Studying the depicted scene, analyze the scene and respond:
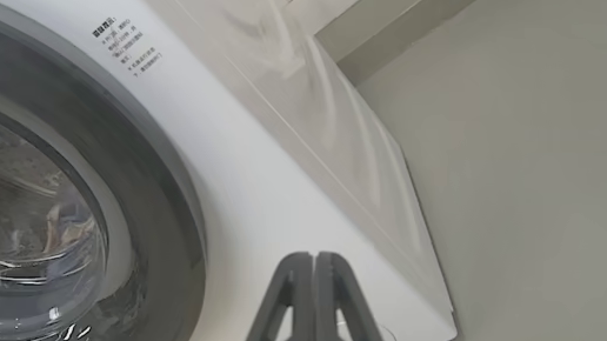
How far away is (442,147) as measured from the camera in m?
0.86

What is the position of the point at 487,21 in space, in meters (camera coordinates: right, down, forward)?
(0.327, -0.265, 1.032)

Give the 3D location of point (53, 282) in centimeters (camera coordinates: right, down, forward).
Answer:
(-26.8, 12.1, 61.0)

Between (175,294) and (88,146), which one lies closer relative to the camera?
(88,146)

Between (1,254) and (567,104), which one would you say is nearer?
(1,254)

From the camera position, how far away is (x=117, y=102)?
16.21 inches

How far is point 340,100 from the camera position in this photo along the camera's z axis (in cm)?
71.9

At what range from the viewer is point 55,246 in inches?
24.61

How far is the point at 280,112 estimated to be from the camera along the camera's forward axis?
0.51 metres

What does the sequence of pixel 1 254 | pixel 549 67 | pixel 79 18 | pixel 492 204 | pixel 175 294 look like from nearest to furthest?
pixel 79 18
pixel 175 294
pixel 1 254
pixel 492 204
pixel 549 67

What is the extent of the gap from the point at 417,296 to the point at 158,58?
33.0 cm

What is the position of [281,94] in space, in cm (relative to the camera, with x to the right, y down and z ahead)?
(-2.1, -7.0, 53.6)

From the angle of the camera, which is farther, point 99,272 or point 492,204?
point 492,204

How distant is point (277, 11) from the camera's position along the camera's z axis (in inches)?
27.54

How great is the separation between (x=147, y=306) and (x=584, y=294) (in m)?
0.41

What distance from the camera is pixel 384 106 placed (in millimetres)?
1060

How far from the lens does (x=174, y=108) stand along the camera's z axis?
0.45 meters

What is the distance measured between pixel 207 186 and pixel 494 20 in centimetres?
72.8

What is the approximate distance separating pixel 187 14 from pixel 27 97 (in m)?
0.14

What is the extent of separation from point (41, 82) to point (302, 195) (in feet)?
0.72

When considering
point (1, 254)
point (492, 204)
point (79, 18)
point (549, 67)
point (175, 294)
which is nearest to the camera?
point (79, 18)

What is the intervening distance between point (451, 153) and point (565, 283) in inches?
12.08

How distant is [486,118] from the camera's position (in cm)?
83.9
